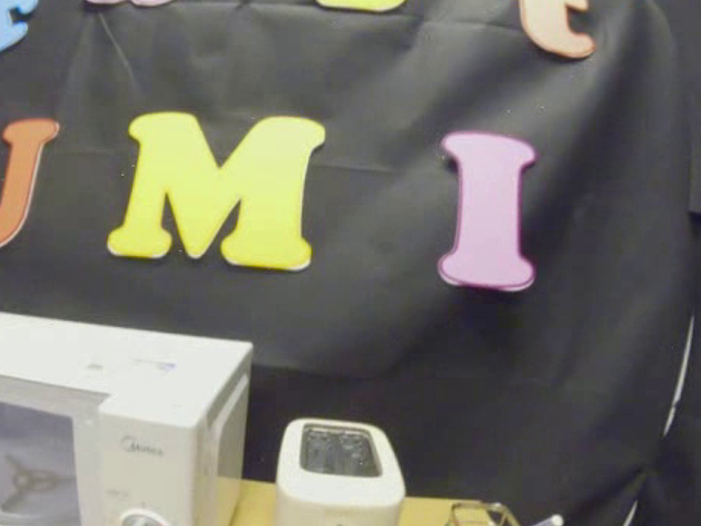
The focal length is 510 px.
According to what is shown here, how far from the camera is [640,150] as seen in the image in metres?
0.85

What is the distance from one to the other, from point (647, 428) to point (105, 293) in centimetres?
108.2

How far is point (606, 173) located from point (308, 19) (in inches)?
25.47

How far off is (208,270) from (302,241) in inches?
6.73

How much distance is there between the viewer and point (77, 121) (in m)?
0.80

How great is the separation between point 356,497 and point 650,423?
717 mm

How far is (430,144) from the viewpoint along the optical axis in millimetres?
851

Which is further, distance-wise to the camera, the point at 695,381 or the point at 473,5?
the point at 473,5

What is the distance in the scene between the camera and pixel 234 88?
0.85m

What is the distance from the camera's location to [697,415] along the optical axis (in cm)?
70.5

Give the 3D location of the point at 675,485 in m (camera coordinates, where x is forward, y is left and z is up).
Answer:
(0.690, -0.640, -0.421)

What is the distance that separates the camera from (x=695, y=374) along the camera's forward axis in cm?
74.2

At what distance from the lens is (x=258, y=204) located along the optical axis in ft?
2.74

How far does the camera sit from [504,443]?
815mm

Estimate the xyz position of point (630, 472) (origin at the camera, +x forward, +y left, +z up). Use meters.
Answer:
(0.797, -0.591, -0.437)

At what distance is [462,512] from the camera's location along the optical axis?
1.798ft

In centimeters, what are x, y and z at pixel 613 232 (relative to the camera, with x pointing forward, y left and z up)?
(83.5, -49.6, 8.7)

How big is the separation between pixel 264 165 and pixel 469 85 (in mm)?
417

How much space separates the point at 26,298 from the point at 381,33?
88.2cm
